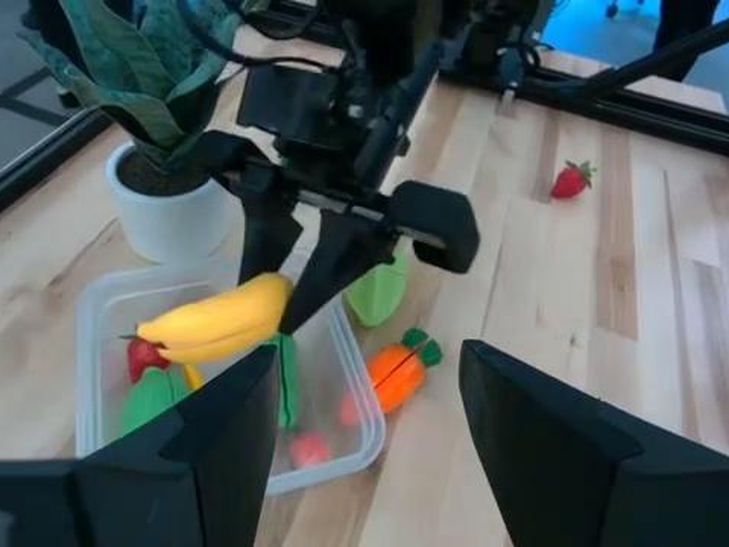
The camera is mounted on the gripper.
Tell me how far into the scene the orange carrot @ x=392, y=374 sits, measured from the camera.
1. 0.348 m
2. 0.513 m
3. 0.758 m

1

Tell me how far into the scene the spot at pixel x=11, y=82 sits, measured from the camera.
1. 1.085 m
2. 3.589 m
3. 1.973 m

3

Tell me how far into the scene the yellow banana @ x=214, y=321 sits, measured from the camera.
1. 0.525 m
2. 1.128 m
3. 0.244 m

3

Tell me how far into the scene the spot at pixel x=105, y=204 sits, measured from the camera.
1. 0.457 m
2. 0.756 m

1

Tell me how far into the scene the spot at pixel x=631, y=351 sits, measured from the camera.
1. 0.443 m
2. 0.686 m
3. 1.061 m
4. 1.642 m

1

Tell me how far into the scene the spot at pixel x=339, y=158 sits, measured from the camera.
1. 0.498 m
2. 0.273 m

2

